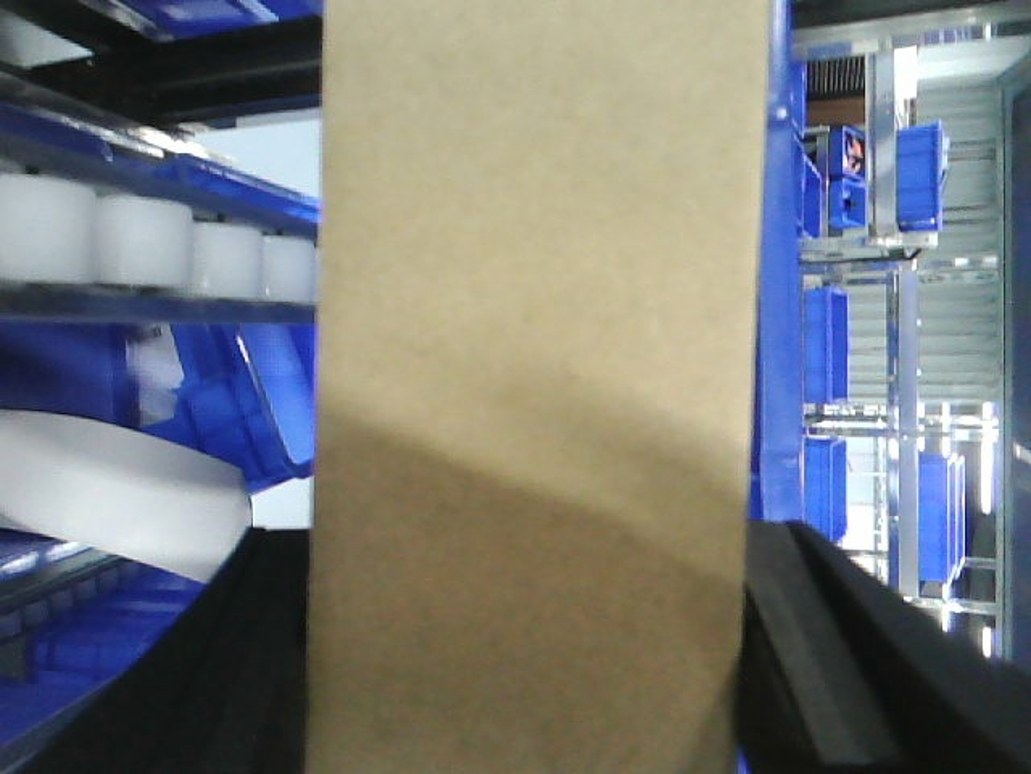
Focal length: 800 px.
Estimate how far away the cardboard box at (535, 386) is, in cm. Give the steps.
Actual span ≈ 4.9 cm
Endpoints: (319, 381), (751, 392)
Span in pixels = √((751 - 319)² + (392 - 381)²) = 432 px
Distance from the camera = focal length · actual span / span in pixels = 800 · 4.9 / 432 = 9.1 cm
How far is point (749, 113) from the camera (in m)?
0.088
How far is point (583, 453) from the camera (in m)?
0.090
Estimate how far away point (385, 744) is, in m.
0.091
